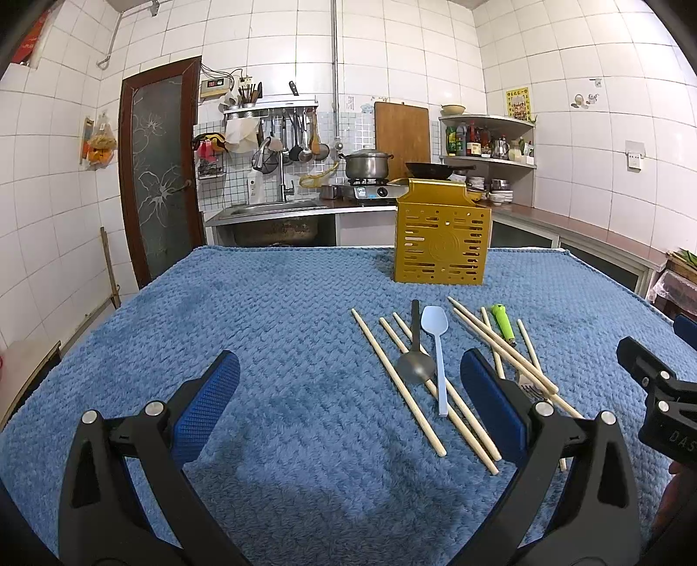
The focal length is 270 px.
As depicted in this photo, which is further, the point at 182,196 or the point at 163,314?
the point at 182,196

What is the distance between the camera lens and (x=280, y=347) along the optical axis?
0.275m

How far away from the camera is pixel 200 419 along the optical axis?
69mm

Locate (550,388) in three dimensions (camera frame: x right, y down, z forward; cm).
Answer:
(18.0, 9.9, 17.3)

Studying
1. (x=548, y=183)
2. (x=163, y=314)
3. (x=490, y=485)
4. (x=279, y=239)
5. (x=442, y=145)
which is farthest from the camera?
(x=442, y=145)

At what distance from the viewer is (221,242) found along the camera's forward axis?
113.3 cm

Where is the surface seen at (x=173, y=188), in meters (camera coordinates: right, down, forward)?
(-1.169, -0.597, 1.449)

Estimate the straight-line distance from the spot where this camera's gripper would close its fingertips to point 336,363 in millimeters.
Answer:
131

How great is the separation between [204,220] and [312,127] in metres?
0.927

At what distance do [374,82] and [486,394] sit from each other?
79.14 inches

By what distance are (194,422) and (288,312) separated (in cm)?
28.2

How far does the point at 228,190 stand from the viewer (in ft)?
5.082

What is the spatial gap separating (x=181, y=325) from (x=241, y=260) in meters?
0.256

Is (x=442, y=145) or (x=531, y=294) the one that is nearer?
(x=531, y=294)

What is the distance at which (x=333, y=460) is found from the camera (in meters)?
0.153

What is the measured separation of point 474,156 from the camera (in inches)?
64.04

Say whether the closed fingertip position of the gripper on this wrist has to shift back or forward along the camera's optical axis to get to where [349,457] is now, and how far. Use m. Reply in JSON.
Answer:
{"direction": "forward", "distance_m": 0.025}

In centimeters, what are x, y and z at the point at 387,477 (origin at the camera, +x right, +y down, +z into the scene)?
(2.6, 13.1, 13.9)

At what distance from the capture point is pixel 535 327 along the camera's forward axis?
0.937ft

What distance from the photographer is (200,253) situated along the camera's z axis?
1.849 ft

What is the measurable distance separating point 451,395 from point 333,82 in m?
1.879

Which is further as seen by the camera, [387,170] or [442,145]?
[442,145]

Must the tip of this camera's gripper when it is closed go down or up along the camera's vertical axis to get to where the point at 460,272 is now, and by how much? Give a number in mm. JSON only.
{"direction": "up", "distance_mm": 43}

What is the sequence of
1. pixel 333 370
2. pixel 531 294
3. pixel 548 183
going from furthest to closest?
1. pixel 548 183
2. pixel 531 294
3. pixel 333 370

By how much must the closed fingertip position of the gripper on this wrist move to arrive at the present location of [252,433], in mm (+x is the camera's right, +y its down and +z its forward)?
(-73, 84, 40)

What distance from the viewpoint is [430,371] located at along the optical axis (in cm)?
22.5

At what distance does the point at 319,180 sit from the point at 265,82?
790mm
